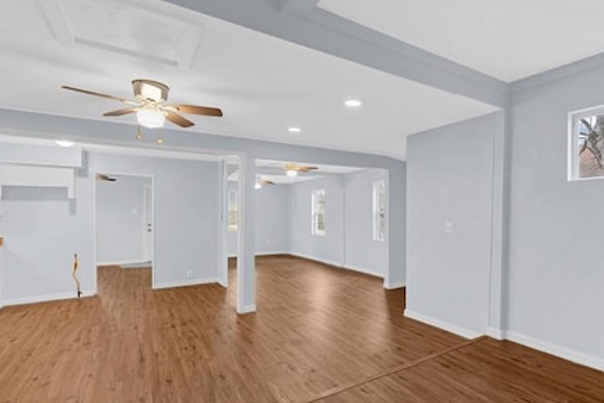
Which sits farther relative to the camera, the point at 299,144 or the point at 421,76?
the point at 299,144

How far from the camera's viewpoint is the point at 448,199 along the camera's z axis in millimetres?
3811

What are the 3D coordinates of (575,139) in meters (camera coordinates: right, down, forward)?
(2.47, -0.56, 2.70)

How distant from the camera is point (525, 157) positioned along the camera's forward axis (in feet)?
9.98

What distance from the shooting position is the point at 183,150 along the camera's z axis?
5116 millimetres

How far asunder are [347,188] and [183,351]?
5834mm

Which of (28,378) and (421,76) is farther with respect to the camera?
(28,378)

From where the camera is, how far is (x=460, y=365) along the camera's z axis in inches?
107

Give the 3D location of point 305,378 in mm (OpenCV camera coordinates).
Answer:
(52, 1506, 2840)

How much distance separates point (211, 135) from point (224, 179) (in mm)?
2065

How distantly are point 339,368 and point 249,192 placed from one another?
2.81 m

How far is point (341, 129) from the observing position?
4.35m

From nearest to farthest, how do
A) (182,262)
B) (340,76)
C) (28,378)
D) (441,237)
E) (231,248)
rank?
(340,76)
(28,378)
(441,237)
(182,262)
(231,248)

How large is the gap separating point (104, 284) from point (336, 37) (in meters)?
6.77

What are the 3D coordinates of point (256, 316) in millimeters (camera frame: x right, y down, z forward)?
(-574, 1591, 4726)

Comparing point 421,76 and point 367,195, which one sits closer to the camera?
point 421,76

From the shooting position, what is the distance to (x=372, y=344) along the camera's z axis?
3.49m

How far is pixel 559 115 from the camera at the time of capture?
108 inches

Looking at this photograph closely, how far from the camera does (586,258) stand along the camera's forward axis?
2508 mm

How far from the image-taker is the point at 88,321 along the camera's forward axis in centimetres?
484

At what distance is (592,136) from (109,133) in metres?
5.16

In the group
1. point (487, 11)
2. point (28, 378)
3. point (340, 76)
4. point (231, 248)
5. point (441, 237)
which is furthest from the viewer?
point (231, 248)

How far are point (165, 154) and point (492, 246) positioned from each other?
5.76 meters
